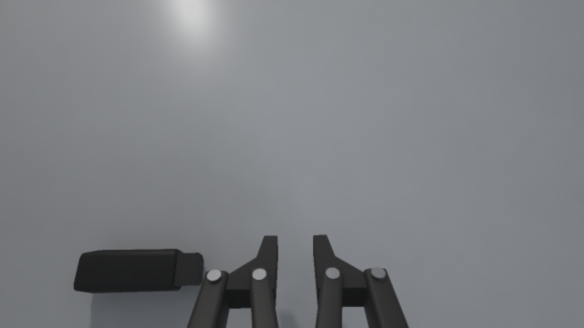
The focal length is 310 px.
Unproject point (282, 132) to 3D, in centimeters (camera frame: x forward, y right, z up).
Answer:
(16.5, -0.5, 1.7)

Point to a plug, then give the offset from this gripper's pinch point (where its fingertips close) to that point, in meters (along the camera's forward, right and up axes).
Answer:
[138,271], offset (-0.007, -0.060, -0.008)

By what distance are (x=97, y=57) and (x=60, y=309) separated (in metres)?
0.13

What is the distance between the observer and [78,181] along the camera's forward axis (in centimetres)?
14.4

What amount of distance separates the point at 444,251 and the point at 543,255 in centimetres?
5.2

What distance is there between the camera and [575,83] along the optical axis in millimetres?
201

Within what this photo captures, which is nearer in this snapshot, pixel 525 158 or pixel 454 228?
pixel 454 228

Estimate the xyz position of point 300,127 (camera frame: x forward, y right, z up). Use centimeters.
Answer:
(16.7, 0.5, 2.0)

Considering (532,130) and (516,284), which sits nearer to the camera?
(516,284)

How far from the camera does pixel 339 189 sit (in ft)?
0.51

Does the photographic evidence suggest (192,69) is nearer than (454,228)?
No

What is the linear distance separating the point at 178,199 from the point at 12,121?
93mm

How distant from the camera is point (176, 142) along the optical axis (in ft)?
0.51

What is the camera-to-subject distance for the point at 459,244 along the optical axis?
15.0cm

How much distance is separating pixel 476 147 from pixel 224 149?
0.14 m

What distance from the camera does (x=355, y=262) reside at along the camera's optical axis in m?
0.14

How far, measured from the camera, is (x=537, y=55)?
0.680ft

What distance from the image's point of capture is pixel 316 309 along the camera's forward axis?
0.13m
